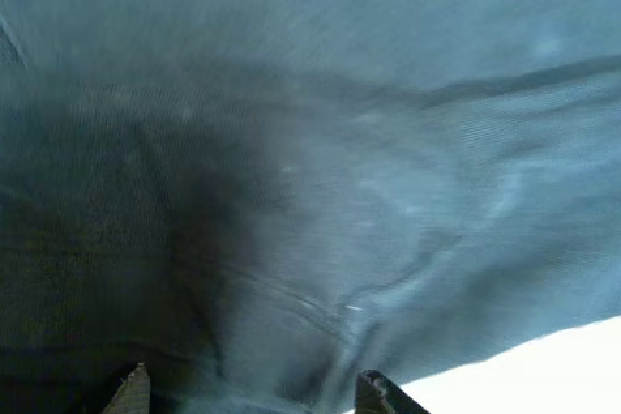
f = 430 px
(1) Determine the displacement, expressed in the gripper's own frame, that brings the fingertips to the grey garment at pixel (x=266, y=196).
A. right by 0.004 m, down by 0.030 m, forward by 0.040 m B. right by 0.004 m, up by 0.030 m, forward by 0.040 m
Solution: B.
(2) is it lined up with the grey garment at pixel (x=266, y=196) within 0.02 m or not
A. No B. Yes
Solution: A.
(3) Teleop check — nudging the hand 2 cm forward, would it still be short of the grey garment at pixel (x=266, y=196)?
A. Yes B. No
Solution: A.
